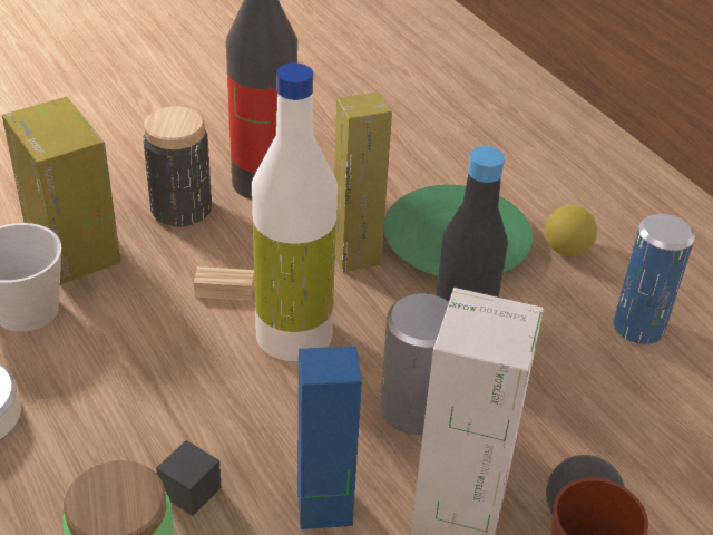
The can at pixel (409, 359) appears at a camera distance of 936 millimeters.
The box at pixel (361, 178) appears at a camera distance of 1090 millimeters.
Point (46, 210) appears at a camera distance of 1069 millimeters.
Point (152, 409) appears at a camera distance of 1013 millimeters.
Point (275, 259) appears at a camera distance of 983 millimeters.
Point (372, 389) appears at a camera distance of 1042 millimeters.
The camera is separated from point (686, 309) by 1144 millimeters.
